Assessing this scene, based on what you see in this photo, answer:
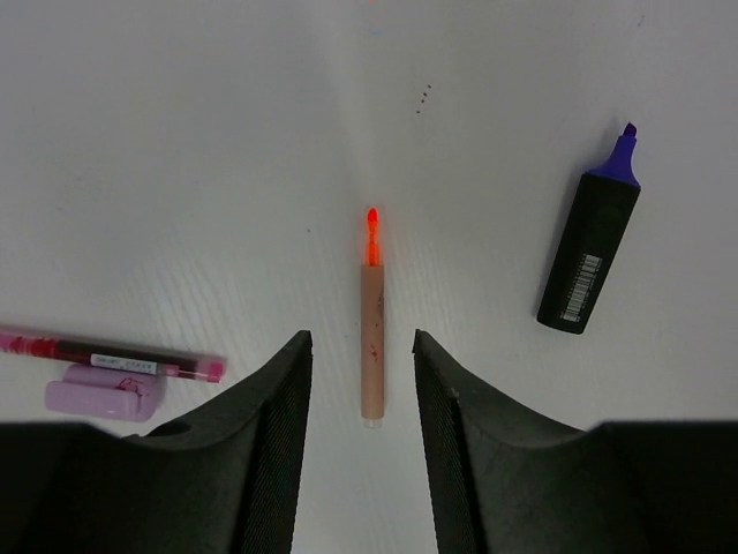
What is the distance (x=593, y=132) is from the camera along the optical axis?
0.21 m

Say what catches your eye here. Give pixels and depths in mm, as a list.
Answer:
- black marker (586,251): 207 mm
- pink pen (114,354): 209 mm
- lilac cap (102,394): 202 mm

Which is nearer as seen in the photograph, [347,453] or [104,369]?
[104,369]

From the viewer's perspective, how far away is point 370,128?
206 millimetres

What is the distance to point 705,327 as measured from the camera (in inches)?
9.13

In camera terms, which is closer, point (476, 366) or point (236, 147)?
point (236, 147)

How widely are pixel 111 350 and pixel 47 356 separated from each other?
1.08 inches

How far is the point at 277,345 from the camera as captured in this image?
219 mm

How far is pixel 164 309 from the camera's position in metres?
0.21

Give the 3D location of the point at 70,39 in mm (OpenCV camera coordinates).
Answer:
(-128, -103, 193)

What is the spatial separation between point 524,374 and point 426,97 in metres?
0.14

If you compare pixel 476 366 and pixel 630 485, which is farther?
pixel 476 366

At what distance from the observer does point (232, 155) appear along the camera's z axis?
0.20m

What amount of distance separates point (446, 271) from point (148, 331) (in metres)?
0.15

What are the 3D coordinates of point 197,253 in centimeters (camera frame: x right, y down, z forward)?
(-7.9, -1.2, 21.0)

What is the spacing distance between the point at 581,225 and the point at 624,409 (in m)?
0.10

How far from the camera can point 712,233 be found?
8.83 inches

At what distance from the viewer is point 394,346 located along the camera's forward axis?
0.22m
